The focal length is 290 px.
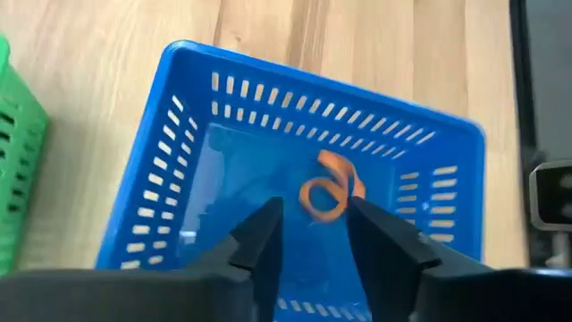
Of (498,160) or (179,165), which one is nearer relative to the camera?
(179,165)

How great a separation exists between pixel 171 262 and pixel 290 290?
6.5 centimetres

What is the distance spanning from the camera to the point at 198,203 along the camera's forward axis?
15.9 centimetres

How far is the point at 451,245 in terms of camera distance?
139 mm

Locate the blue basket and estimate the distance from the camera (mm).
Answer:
[180,134], 138 mm

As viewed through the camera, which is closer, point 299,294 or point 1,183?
point 1,183

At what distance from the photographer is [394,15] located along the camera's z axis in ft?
0.713

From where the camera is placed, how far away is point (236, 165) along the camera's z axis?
168mm

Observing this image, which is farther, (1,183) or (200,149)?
(200,149)

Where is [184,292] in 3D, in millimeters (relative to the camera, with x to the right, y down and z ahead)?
(-13, 16, 35)

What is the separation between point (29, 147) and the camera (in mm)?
136

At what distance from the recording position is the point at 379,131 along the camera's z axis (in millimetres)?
156

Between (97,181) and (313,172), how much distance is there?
119 mm

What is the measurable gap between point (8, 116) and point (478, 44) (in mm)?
299

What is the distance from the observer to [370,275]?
3.33 inches

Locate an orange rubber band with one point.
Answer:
(326, 190)

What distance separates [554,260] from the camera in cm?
19.5

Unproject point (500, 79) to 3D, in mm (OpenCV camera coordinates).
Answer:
(169, -67, 227)

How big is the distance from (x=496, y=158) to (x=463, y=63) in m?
0.077
